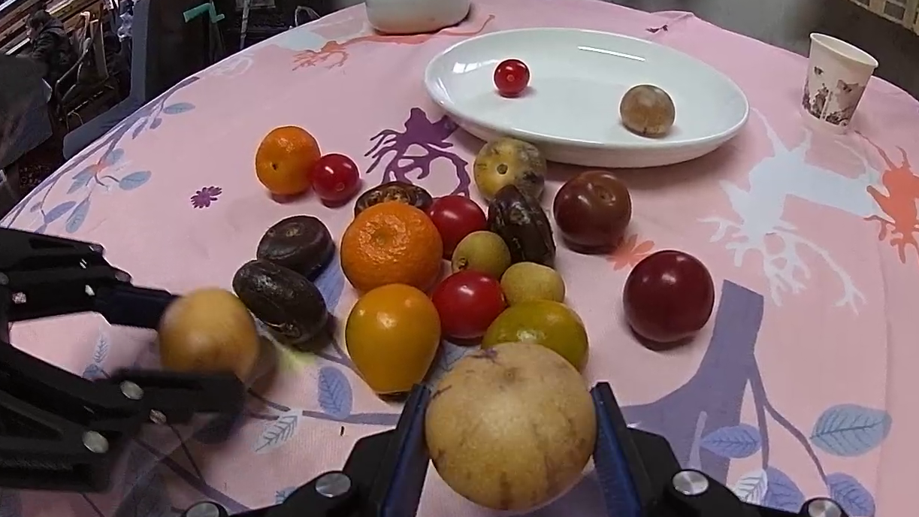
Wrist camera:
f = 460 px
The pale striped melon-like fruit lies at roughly 9.4 cm from the camera.
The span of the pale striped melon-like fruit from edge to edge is 3.9 cm.
